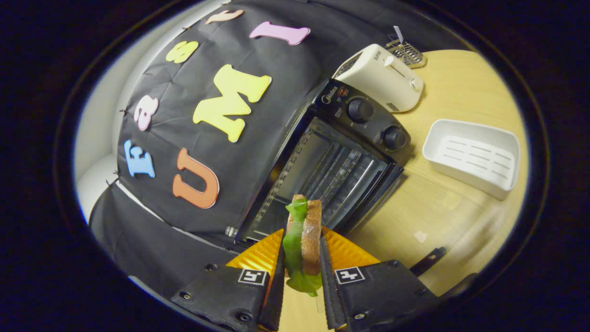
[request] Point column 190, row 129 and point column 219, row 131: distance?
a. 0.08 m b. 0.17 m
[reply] b
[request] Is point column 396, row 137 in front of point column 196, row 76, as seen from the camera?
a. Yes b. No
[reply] a
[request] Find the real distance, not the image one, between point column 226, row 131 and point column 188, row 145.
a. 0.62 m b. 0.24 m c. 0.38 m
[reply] b
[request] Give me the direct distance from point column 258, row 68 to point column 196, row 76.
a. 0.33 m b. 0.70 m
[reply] a
